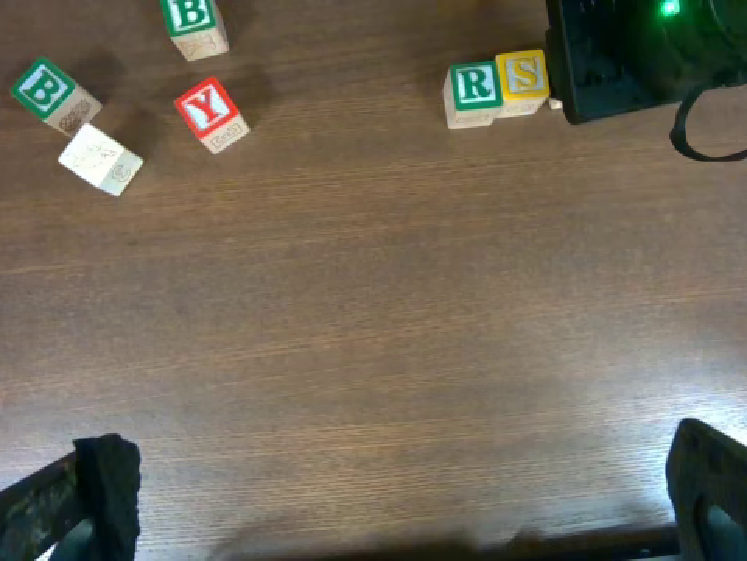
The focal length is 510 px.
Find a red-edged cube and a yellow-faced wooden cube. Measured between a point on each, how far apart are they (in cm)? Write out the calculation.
Red-edged cube: at (206, 106), depth ≈ 30.8 cm
Yellow-faced wooden cube: at (523, 78), depth ≈ 31.3 cm
Gap in the image plane ≈ 19.6 cm
Depth gap = 31.3 - 30.8 = 0.5 cm
Distance = √(gap in the image plane² + depth gap²) = √(19.6² + 0.5²) = 19.6 cm
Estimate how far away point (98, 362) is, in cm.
32.6
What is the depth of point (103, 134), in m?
0.306
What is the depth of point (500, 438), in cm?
33.0
